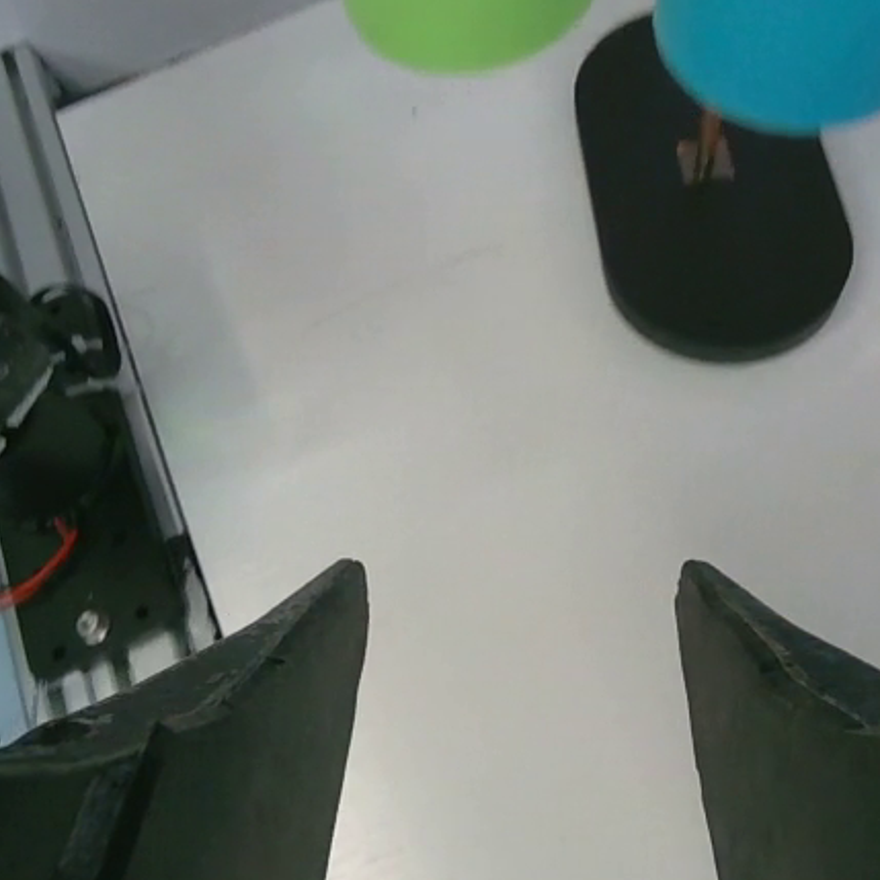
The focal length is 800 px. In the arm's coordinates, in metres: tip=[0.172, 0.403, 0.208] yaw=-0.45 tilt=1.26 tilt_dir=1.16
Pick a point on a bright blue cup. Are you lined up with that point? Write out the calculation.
Bright blue cup: pixel (782, 62)
Spot straight below the gripper: (574, 694)
Error right in the picture ≈ 0.064 m
Error up in the picture ≈ 0.130 m
Picture right, in the arm's axes = (cos(yaw), sin(yaw)) = (cos(-0.45), sin(-0.45)) = (0.900, -0.435)
Picture up, in the arm's axes = (-sin(yaw), cos(yaw)) = (0.435, 0.900)
Move = error right × picture right + error up × picture up = 0.064 × (0.900, -0.435) + 0.130 × (0.435, 0.900) = (0.114, 0.089) m
New position = tip + move = (0.172, 0.403) + (0.114, 0.089) = (0.286, 0.492) m
Distance to move = √(0.114² + 0.089²) = 0.145 m
Lined up (within 0.02 m)? 0.145 ≥ 0.02, so no
